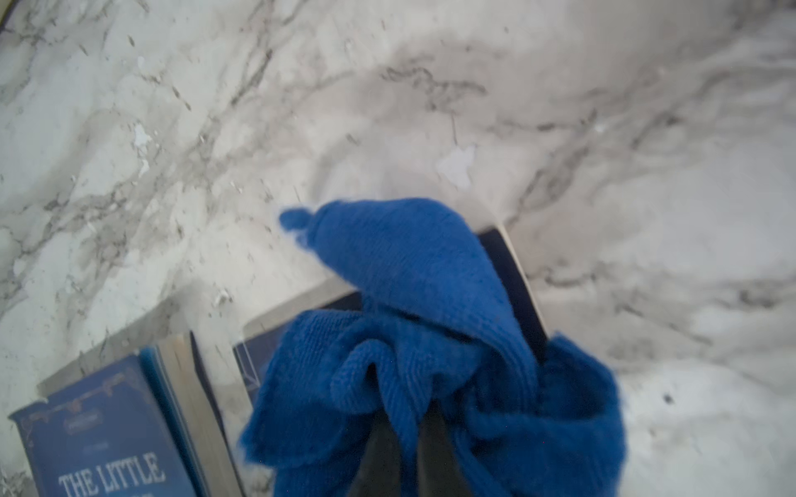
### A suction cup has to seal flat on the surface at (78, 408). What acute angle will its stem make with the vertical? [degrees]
6

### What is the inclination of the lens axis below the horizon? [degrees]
74

